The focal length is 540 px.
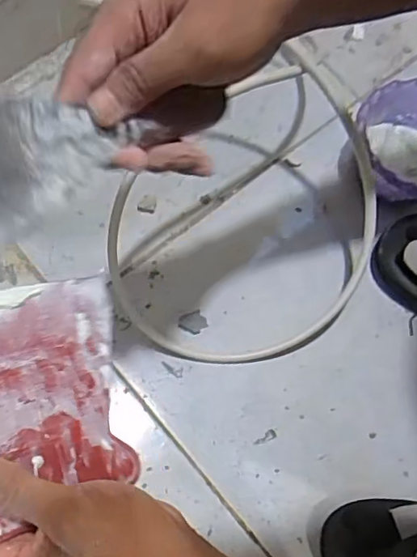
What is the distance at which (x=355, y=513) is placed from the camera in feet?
1.559

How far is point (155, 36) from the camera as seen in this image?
0.302 meters

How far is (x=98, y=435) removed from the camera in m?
0.279

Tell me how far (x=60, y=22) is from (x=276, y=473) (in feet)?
1.703

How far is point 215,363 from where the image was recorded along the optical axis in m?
0.532

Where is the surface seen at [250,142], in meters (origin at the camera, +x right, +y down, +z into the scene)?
(0.040, -0.136, 0.657)

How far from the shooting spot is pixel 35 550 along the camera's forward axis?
0.216 m

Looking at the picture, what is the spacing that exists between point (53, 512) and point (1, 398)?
0.072 meters

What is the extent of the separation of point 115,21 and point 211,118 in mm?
84

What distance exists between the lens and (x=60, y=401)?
27.4cm

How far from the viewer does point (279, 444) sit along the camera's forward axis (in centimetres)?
50.8

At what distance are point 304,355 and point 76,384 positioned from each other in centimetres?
31.5

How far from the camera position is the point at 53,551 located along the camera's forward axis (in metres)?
0.215

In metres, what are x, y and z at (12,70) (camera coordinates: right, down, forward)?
(-0.216, -0.215, 0.629)

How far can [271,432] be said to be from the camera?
511 mm

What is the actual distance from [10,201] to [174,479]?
310 millimetres

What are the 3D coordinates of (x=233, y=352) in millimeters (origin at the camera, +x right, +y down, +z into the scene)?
(23, 77, 539)

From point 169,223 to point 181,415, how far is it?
0.668 feet
